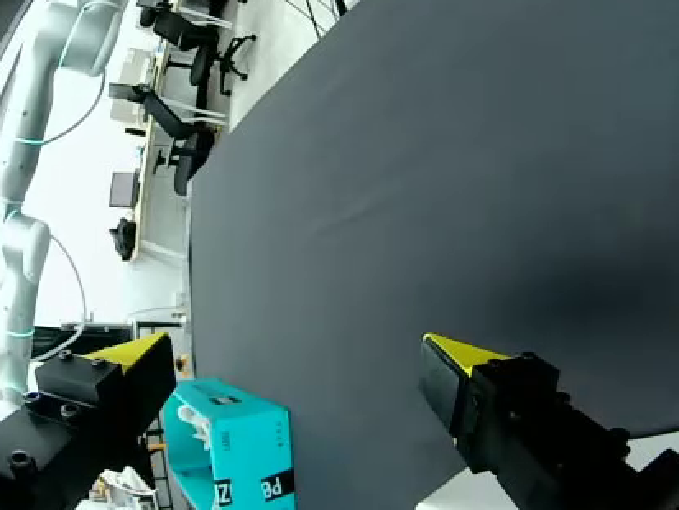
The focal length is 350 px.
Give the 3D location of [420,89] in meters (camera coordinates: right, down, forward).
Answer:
(0.110, -0.210, 0.408)

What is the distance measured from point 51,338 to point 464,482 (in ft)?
8.04

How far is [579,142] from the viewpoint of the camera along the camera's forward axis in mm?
260

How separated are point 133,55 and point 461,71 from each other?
4256 millimetres

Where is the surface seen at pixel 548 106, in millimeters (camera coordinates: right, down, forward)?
(216, -139, 280)

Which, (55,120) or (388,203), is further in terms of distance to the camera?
(55,120)

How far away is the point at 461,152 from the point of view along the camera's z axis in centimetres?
36.5

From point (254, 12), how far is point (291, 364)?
3.56 meters

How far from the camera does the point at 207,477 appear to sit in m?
0.75

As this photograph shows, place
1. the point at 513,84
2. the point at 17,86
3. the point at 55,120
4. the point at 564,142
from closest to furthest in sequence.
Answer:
the point at 564,142 → the point at 513,84 → the point at 17,86 → the point at 55,120

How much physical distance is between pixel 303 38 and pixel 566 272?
2.37 m

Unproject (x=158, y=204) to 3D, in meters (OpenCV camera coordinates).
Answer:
(-1.772, -0.462, 3.062)

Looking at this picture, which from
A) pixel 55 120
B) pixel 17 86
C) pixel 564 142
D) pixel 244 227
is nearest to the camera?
pixel 564 142

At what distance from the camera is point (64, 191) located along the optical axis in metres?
2.51

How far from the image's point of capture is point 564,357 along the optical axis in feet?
0.88

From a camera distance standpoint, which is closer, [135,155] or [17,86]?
[17,86]

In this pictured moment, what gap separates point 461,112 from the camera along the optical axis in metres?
0.36

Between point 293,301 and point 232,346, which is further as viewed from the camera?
point 232,346

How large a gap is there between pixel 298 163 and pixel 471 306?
412 mm

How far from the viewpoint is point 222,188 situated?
92.5 centimetres

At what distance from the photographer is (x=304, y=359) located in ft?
1.89

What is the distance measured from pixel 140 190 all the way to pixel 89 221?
67.0 cm

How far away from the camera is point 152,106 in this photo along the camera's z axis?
2.13 metres
